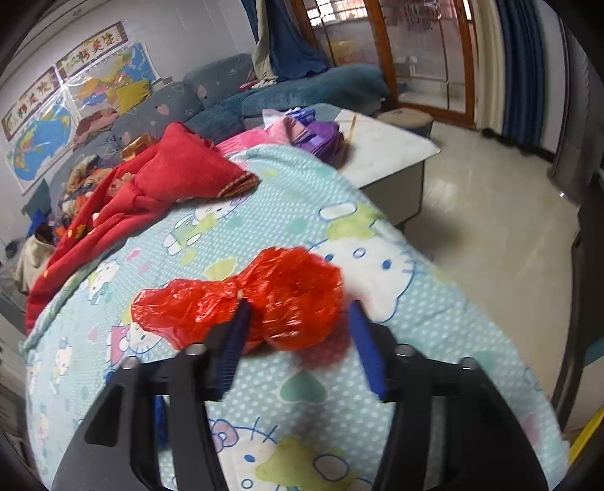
The Euclidean distance from the low white table located at (392, 150) to the red blanket located at (165, 177) measures 20.5 inches.
From the camera's viewpoint, the closer of the low white table located at (392, 150) and the grey sofa located at (170, 105) is the low white table.
By my estimate, the pale blue cartoon-cat bedspread located at (295, 393) is 4.7 inches from the camera.
